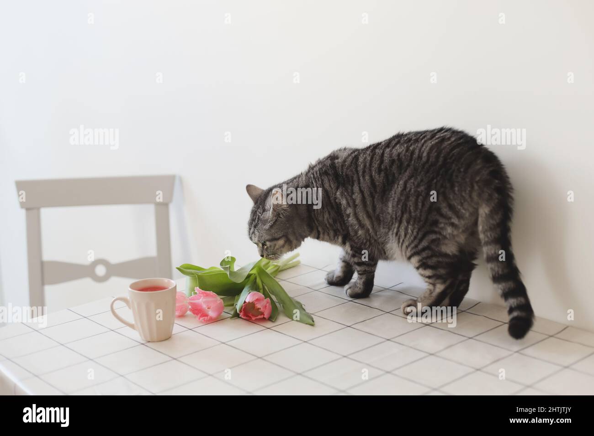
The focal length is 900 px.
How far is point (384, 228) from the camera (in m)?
1.538
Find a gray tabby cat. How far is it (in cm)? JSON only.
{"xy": [405, 218], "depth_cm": 149.6}
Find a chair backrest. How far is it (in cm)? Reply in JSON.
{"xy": [94, 197], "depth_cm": 217.5}
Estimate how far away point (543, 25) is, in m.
1.413
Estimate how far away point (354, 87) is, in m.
1.705
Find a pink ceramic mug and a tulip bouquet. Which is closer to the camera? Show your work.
Pink ceramic mug: at (150, 308), depth ≈ 142.0 cm
Tulip bouquet: at (240, 291), depth ≈ 160.2 cm
Comparison: 142.0 < 160.2
Closer to the camera: pink ceramic mug
